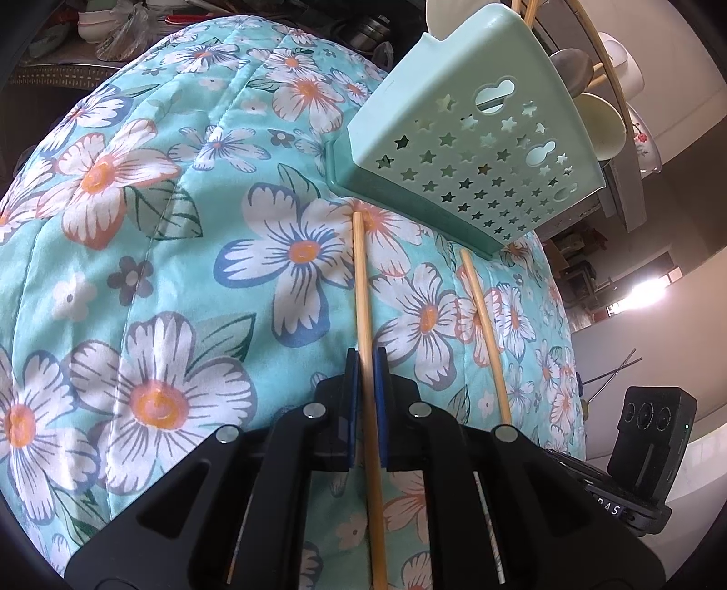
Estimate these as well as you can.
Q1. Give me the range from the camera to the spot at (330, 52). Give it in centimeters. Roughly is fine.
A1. 22 centimeters

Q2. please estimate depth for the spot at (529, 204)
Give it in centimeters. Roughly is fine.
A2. 19 centimeters

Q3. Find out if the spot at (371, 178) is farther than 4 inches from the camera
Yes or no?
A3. Yes

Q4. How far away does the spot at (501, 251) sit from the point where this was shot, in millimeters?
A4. 271 millimeters

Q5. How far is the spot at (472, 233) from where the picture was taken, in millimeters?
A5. 213 millimeters

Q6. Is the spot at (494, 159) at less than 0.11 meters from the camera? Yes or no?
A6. No

